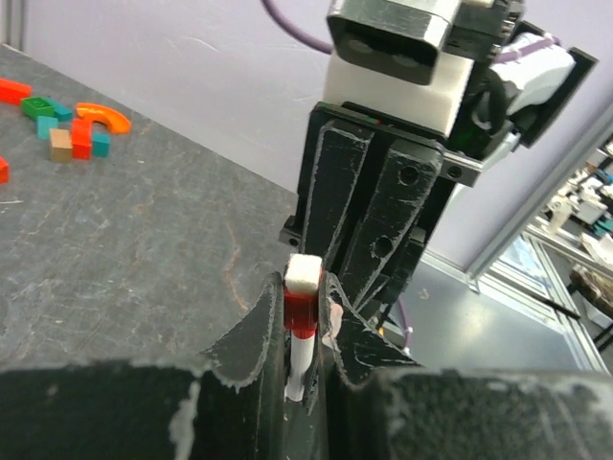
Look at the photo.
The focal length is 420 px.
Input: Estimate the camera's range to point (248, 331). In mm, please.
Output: Estimated at 94 mm.
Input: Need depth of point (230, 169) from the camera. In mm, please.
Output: Around 760 mm.
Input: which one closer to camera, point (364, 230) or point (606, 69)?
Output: Should be point (364, 230).
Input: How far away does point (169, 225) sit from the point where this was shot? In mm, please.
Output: About 571 mm.
